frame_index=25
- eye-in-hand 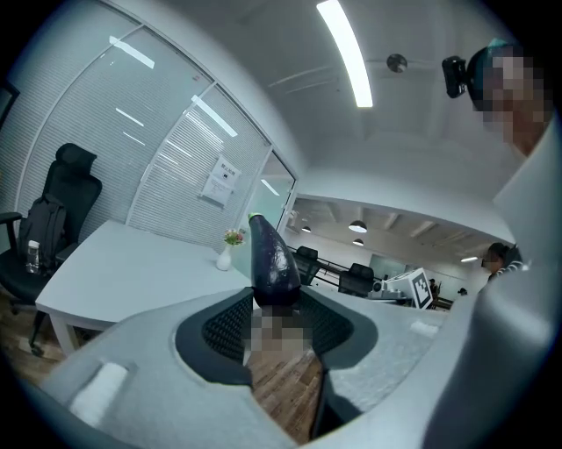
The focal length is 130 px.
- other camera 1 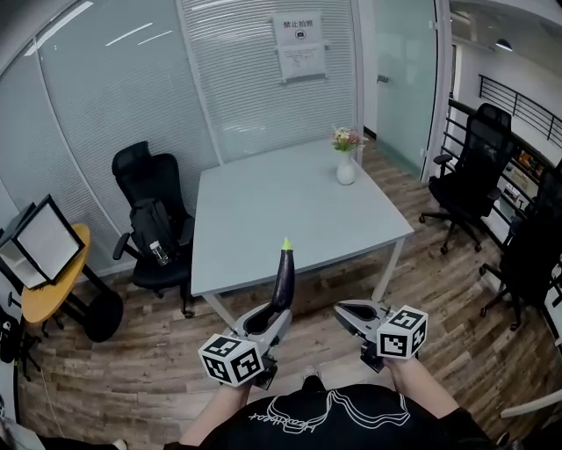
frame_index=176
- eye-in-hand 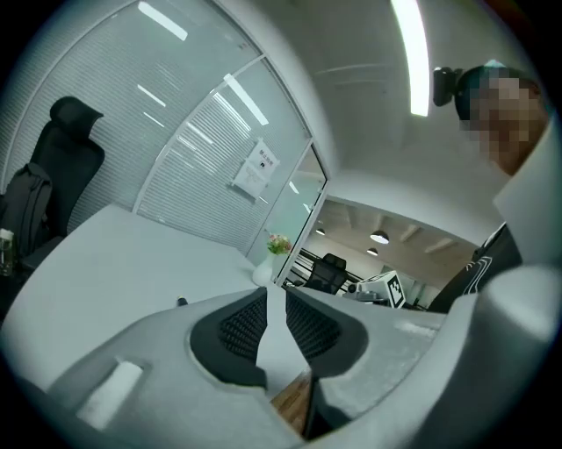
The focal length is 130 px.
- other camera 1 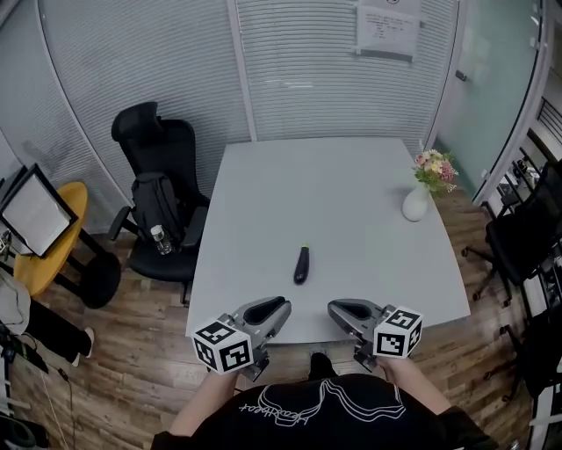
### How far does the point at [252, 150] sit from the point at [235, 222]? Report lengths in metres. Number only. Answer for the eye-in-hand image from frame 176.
0.7

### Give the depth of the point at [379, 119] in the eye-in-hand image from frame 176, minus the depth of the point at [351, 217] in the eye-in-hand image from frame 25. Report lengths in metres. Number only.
-4.3

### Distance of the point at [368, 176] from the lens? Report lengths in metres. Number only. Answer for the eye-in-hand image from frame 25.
2.0

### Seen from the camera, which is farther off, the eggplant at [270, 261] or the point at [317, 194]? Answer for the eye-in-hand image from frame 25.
point at [317, 194]

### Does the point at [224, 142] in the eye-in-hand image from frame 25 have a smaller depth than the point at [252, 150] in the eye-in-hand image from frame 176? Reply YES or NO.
NO.

